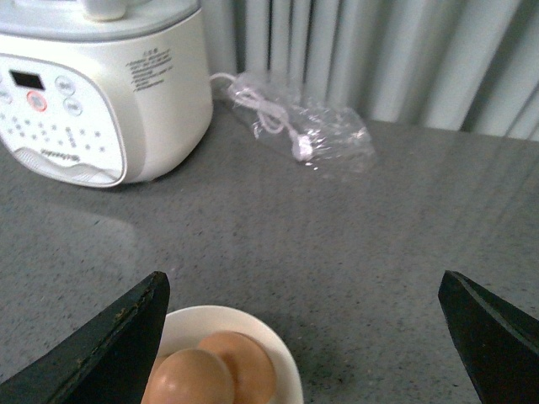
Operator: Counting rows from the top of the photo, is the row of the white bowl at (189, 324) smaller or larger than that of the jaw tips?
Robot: Larger
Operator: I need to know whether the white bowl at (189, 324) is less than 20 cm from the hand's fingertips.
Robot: Yes
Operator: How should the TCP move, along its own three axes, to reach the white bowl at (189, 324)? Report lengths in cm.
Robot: 6.3 cm left, 11.4 cm down, 8.1 cm forward
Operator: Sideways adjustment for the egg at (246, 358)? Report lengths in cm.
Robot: 2.3 cm left
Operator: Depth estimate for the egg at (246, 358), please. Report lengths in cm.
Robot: 21.1 cm
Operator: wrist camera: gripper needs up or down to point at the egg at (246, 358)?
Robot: Down
